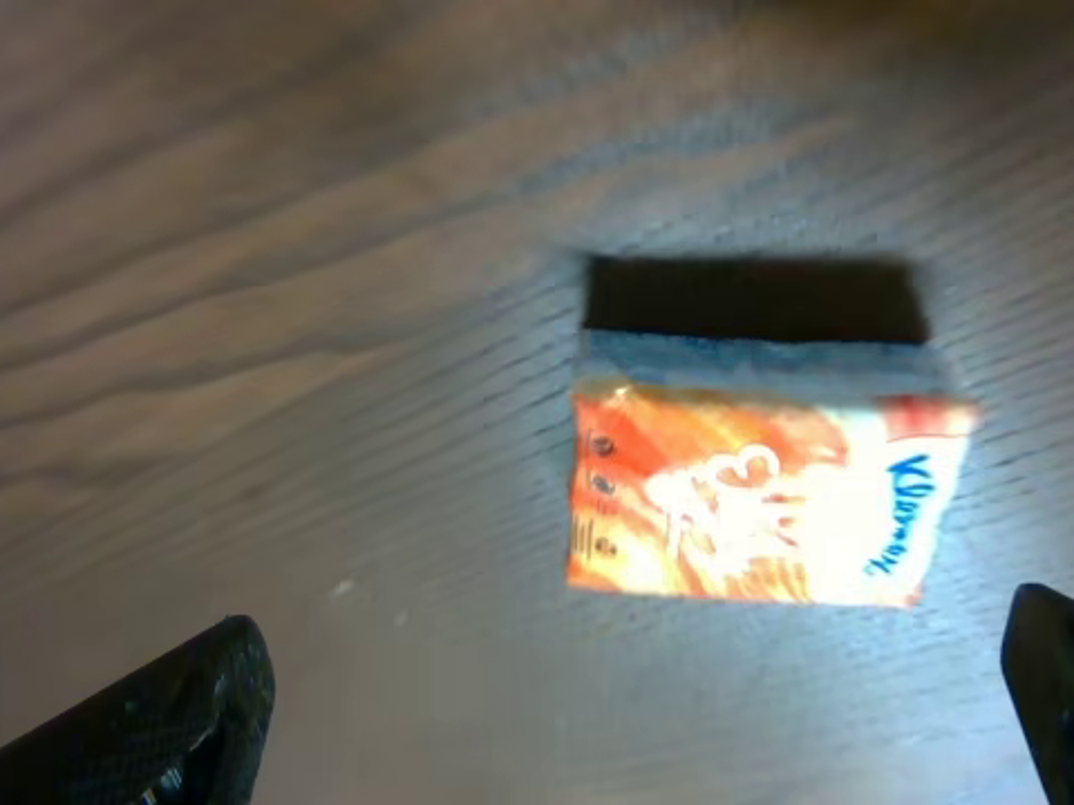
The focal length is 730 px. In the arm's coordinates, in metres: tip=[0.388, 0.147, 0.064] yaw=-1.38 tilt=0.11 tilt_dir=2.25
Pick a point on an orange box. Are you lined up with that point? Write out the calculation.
Orange box: pixel (773, 497)
Spot straight below the gripper: (645, 463)
Gap right in the picture ≈ 0.025 m
Gap up in the picture ≈ -0.006 m
Picture right, in the arm's axes = (cos(yaw), sin(yaw)) = (cos(-1.38), sin(-1.38)) = (0.190, -0.982)
Picture up, in the arm's axes = (-sin(yaw), cos(yaw)) = (0.982, 0.190)
Move = gap right * picture right + gap up * picture up = 0.025 * (0.190, -0.982) + (-0.006) * (0.982, 0.190) = (-0.001, -0.026) m
New position = tip + move = (0.388, 0.147) + (-0.001, -0.026) = (0.387, 0.121) m
Length of the move = sqrt((-0.001)^2 + (-0.026)^2) = 0.026 m
Lined up (within 0.02 m)? 0.026 >= 0.02, so no
